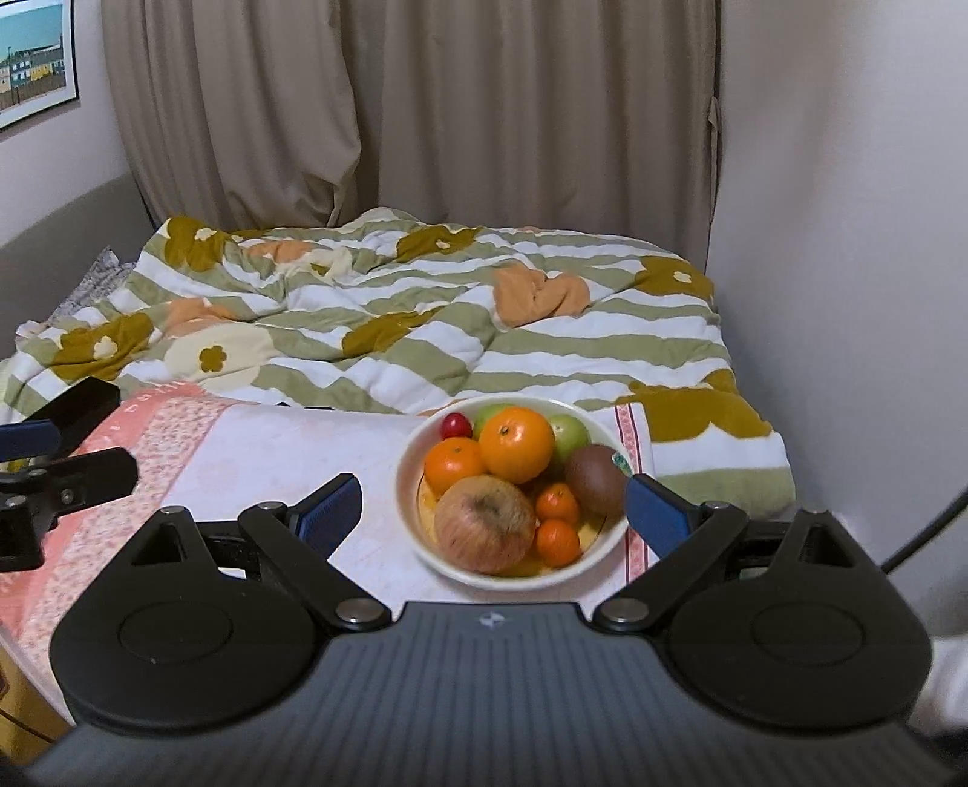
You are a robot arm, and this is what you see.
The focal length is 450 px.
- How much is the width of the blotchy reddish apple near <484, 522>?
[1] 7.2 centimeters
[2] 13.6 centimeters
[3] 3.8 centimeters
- 1
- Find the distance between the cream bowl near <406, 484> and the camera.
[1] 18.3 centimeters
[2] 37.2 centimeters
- 2
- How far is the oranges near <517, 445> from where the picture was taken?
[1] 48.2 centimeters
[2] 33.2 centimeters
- 2
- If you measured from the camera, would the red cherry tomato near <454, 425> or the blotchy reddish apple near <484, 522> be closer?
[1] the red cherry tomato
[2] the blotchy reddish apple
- 2
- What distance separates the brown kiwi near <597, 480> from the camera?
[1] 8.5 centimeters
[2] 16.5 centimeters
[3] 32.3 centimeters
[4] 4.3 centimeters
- 3
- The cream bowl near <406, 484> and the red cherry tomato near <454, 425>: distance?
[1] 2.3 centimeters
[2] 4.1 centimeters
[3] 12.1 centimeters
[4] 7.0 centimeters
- 4
